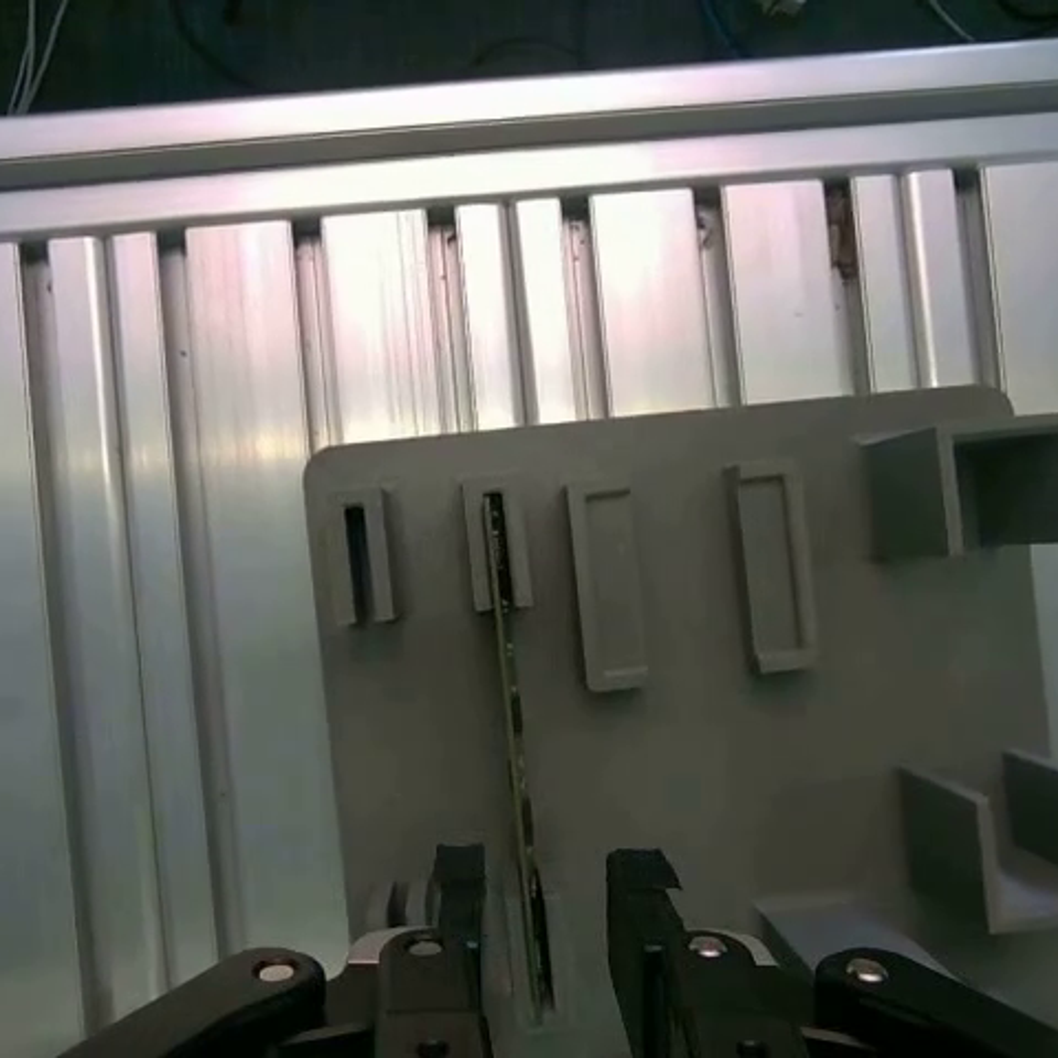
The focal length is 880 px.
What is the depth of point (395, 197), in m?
0.26
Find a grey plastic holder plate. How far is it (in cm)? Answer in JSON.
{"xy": [726, 726], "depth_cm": 24.8}
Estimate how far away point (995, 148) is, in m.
0.26
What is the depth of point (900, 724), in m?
0.25
